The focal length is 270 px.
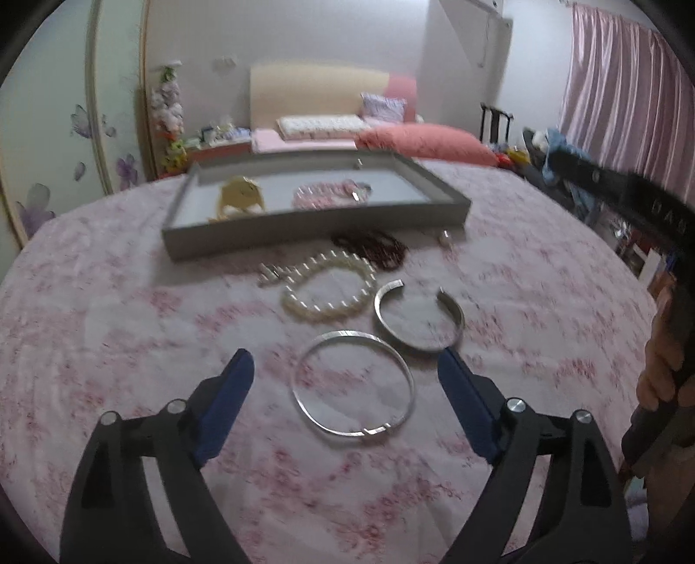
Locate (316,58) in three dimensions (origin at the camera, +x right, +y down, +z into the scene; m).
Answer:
(-0.249, -1.831, 1.586)

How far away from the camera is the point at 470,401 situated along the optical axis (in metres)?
0.08

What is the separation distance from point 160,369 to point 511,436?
0.608ft

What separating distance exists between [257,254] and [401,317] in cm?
13.4

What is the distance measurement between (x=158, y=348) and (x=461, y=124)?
3.21 meters

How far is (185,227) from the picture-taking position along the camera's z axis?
19.2cm

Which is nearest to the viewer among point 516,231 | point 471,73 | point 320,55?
point 516,231

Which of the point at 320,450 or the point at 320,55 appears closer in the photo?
the point at 320,450

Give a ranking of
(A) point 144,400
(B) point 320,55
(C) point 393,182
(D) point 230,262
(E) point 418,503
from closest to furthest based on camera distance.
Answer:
(E) point 418,503
(A) point 144,400
(D) point 230,262
(C) point 393,182
(B) point 320,55

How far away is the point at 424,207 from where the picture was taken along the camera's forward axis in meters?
0.26

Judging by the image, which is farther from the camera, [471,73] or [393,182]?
[471,73]

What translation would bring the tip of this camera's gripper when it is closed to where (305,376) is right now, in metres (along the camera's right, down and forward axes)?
(-0.024, 0.020, 0.018)

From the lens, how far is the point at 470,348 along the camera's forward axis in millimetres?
171

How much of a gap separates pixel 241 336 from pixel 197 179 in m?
0.29

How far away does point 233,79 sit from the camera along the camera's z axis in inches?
58.64

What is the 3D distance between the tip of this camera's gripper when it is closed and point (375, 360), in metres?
0.04

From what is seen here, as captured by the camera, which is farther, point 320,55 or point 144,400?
point 320,55

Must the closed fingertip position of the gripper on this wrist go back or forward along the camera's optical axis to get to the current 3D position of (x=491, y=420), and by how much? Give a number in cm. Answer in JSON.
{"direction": "back", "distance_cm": 6.4}

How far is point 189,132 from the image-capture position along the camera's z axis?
5.352 feet

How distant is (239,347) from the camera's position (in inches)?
6.20

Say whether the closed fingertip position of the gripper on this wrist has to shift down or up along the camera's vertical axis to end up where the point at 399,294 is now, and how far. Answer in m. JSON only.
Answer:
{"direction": "up", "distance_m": 0.026}

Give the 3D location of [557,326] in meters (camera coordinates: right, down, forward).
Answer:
(0.197, 0.040, 0.191)

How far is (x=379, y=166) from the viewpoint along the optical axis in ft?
1.37

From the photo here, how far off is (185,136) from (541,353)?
242.3cm

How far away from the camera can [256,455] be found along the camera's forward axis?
11.0 centimetres

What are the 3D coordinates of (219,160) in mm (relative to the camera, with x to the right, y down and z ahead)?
(-191, -185, 338)

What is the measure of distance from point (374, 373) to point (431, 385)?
1.43 inches
